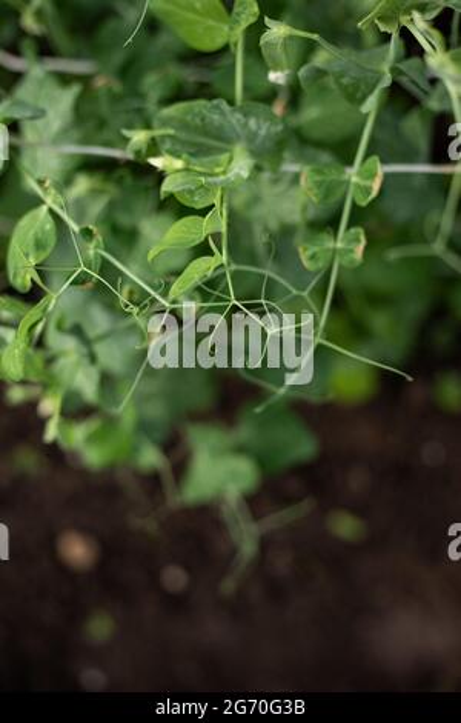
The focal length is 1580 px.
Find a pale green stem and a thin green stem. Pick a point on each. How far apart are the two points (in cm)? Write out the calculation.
Pale green stem: at (240, 71), depth ≈ 78.5 cm
Thin green stem: at (346, 219), depth ≈ 77.4 cm
Offset in the image plane ≈ 9.1 cm
Depth offset = 78.5 - 77.4 = 1.1 cm
Distance = √(offset in the image plane² + depth offset²) = √(9.1² + 1.1²) = 9.2 cm
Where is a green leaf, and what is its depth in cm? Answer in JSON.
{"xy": [217, 131], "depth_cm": 78.2}
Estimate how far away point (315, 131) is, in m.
0.929
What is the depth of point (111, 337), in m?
0.958
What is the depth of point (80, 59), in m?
0.982
